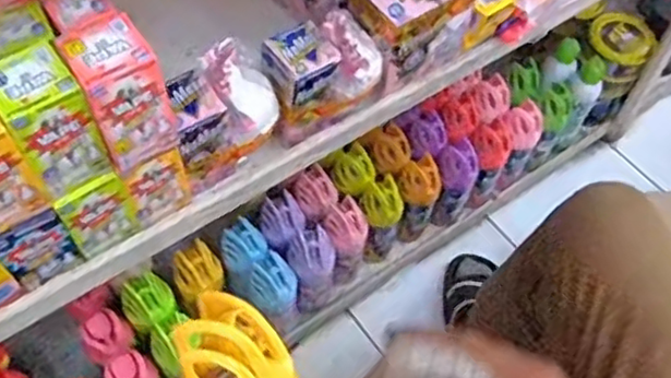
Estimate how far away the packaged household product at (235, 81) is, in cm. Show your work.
Edge pixels: (212, 46), (273, 129)
Actual size: about 8.7 cm
Size in the image = sqrt((273 - 212)^2 + (129 - 46)^2) = 103 px
Focal length: about 670 px
Depth = focal length * actual size / size in the image = 670 * 8.7 / 103 = 56.6 cm
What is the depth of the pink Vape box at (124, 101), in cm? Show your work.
Edge pixels: (91, 23), (156, 155)
Actual size: about 10.3 cm
Size in the image = sqrt((156 - 91)^2 + (155 - 23)^2) = 147 px
Depth = focal length * actual size / size in the image = 670 * 10.3 / 147 = 46.9 cm
